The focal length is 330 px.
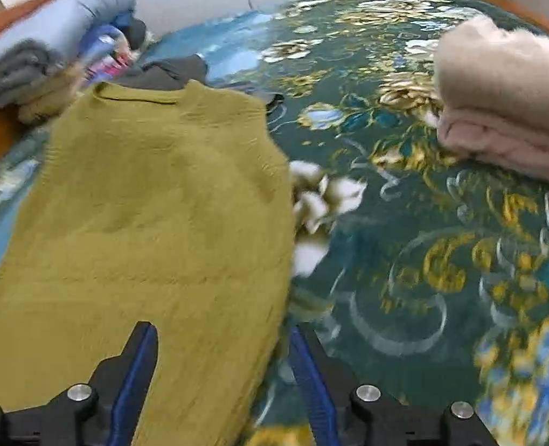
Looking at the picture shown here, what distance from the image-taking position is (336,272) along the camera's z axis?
260 mm

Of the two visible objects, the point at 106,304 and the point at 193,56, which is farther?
the point at 193,56

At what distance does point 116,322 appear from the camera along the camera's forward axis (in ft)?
0.86

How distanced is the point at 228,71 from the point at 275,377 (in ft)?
2.25

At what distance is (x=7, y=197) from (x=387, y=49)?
952 millimetres

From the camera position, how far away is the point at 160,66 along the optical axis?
528 mm

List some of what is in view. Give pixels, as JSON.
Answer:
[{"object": "folded cream fleece", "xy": [537, 115]}]

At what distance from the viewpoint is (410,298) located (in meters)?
0.23

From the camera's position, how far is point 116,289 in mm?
288

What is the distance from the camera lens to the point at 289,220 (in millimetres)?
292

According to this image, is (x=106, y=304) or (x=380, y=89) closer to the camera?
(x=106, y=304)

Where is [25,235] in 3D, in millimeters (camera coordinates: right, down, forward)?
(-368, 15, 391)

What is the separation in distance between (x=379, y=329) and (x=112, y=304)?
23.2 cm

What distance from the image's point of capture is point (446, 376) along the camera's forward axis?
181 millimetres

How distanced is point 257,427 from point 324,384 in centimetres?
14.4

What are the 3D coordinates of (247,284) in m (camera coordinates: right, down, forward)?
(-0.021, 0.048, 0.258)

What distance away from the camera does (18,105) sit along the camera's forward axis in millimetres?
995

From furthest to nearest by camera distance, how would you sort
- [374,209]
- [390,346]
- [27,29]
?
[27,29]
[374,209]
[390,346]
